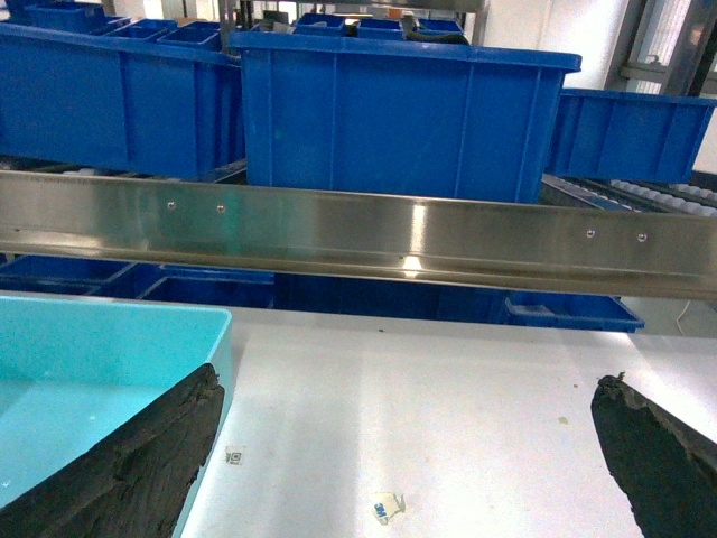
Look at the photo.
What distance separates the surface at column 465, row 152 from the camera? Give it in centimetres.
48.7 cm
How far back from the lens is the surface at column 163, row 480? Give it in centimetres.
7.7 cm
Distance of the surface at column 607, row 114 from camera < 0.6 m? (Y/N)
N
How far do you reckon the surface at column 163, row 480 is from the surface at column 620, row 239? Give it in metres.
0.539 m
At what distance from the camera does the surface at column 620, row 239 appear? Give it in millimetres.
504 mm
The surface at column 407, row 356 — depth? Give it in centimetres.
53.6 cm
